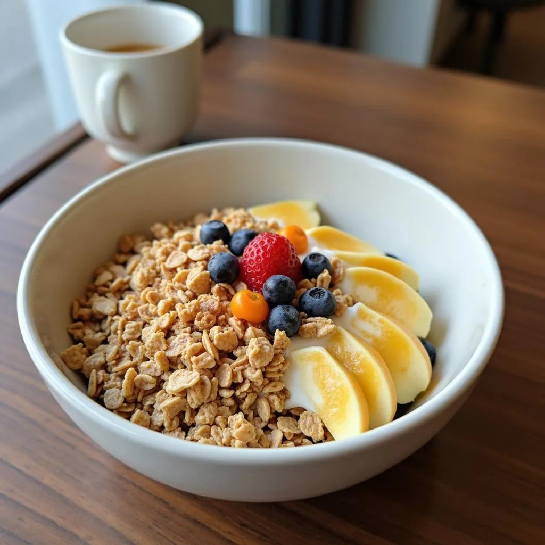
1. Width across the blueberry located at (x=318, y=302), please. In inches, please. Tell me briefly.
That'd be about 0.5 inches.
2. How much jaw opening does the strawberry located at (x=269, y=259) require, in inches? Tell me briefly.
Just about 0.9 inches.
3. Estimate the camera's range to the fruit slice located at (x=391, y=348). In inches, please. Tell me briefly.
Its depth is about 13.0 inches.
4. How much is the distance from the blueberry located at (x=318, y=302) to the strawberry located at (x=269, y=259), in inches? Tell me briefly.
It's about 1.0 inches.
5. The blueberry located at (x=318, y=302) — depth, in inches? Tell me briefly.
About 12.9 inches from the camera.
